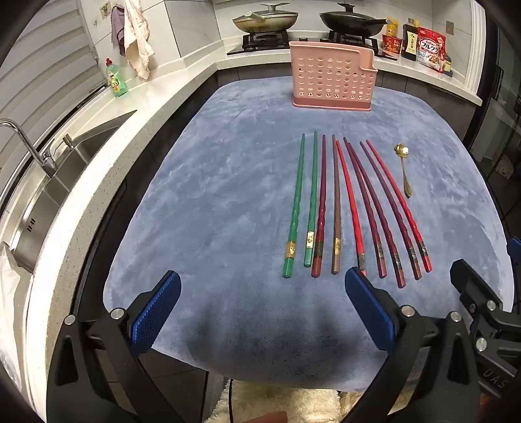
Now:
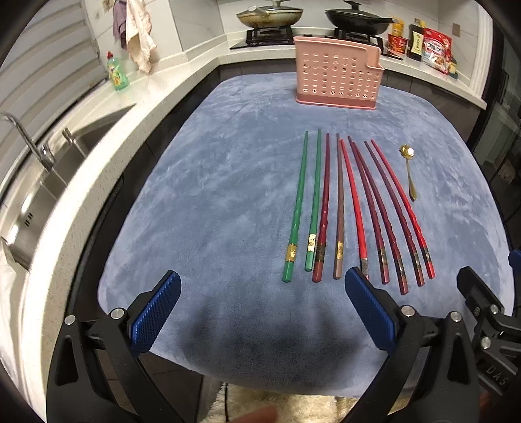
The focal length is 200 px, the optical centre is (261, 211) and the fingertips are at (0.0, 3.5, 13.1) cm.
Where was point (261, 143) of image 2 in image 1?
[260, 147]
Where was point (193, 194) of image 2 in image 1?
[196, 197]
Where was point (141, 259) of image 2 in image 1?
[146, 260]
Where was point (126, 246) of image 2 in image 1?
[131, 248]
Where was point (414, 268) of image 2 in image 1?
[411, 262]
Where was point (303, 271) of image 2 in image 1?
[302, 267]
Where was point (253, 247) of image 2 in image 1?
[254, 245]
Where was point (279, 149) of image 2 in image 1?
[277, 152]
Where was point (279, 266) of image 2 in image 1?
[279, 263]
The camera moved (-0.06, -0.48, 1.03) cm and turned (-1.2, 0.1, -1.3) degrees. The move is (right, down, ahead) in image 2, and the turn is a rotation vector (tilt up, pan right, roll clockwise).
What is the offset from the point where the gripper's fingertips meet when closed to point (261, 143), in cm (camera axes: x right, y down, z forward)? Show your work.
Match in image 1: (260, 147)
Lens distortion: small
Without the rotation = (260, 147) rotated by (1.2, -0.1, 1.3) degrees = (261, 142)
Shift in y = 142 - 143 = -1 px, too small to triangulate
Depth by eye ≈ 30.4 cm
Right of the camera ≈ 0.1 cm
Down from the camera ≈ -10.6 cm
From the fingertips = (right, down, depth) - fingertips = (0.1, -10.6, 30.4) - (0.0, 3.5, 13.1) = (0.1, -14.1, 17.3) cm
Would the fingertips close on that exact spot? no
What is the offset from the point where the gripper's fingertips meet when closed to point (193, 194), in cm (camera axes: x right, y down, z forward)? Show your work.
Match in image 1: (196, 197)
Lens distortion: small
Without the rotation = (196, 197) rotated by (1.2, -0.1, 1.3) degrees = (196, 191)
Shift in x = 196 - 193 = 3 px, too small to triangulate
Depth by eye ≈ 26.2 cm
Right of the camera ≈ -9.2 cm
Down from the camera ≈ -2.2 cm
From the fingertips = (right, down, depth) - fingertips = (-9.2, -2.2, 26.2) - (0.0, 3.5, 13.1) = (-9.2, -5.7, 13.1) cm
Would the fingertips close on that exact spot? no
